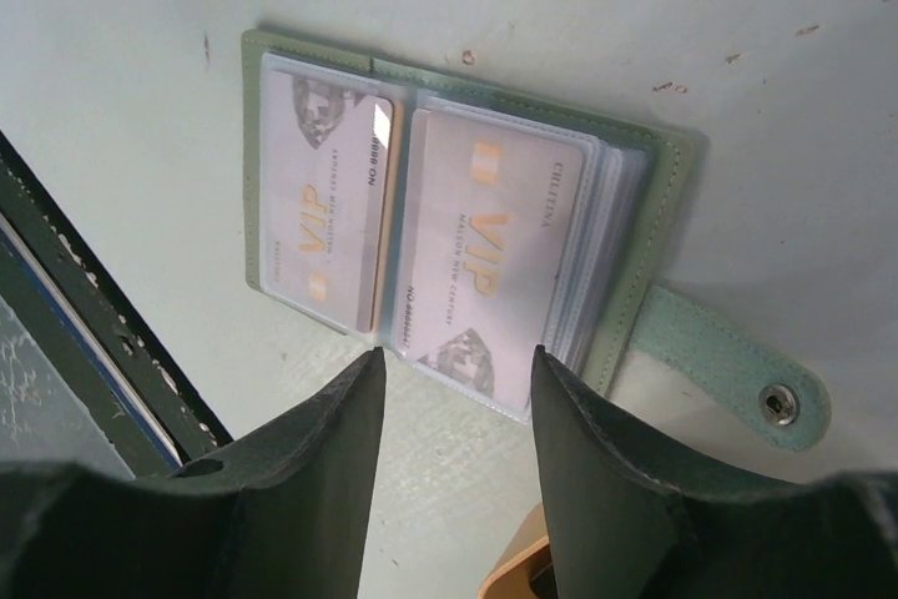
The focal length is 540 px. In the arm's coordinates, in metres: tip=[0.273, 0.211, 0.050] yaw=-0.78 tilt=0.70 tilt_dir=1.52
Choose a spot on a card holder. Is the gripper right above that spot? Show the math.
Card holder: pixel (495, 261)
Spot straight below the gripper: (495, 328)
Error right in the picture ≈ -0.001 m
Error up in the picture ≈ 0.022 m
Picture right, in the arm's axes = (cos(yaw), sin(yaw)) = (cos(-0.78), sin(-0.78)) = (0.711, -0.703)
Picture up, in the arm's axes = (-sin(yaw), cos(yaw)) = (0.703, 0.711)
Move = error right * picture right + error up * picture up = -0.001 * (0.711, -0.703) + 0.022 * (0.703, 0.711) = (0.015, 0.016) m
Goal = tip + move = (0.273, 0.211) + (0.015, 0.016) = (0.288, 0.227) m
Length of the move = sqrt(0.015^2 + 0.016^2) = 0.022 m
Lined up (within 0.02 m)? 0.022 >= 0.02, so no
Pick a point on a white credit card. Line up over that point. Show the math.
White credit card: pixel (492, 175)
Spot straight below the gripper: (495, 328)
Error right in the picture ≈ -0.002 m
Error up in the picture ≈ 0.047 m
Picture right, in the arm's axes = (cos(yaw), sin(yaw)) = (cos(-0.78), sin(-0.78)) = (0.711, -0.703)
Picture up, in the arm's axes = (-sin(yaw), cos(yaw)) = (0.703, 0.711)
Move = error right * picture right + error up * picture up = -0.002 * (0.711, -0.703) + 0.047 * (0.703, 0.711) = (0.032, 0.035) m
Goal = tip + move = (0.273, 0.211) + (0.032, 0.035) = (0.305, 0.246) m
Length of the move = sqrt(0.032^2 + 0.035^2) = 0.047 m
Lined up to begin with (within 0.02 m)? 0.047 >= 0.02, so no
